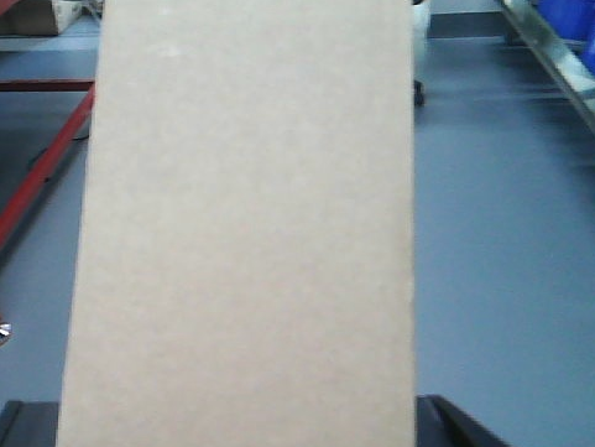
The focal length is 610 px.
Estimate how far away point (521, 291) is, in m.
1.62
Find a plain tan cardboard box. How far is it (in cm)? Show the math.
Location: (236, 443)
Endpoints: (76, 292), (411, 292)
Apparent size = 411 - 76 = 335 px
Physical size ~ 4.7 cm
Distance from the camera = focal length * physical size / apparent size = 610 * 4.7 / 335 = 8.6 cm
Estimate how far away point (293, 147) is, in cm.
8.9
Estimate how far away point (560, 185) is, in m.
1.96
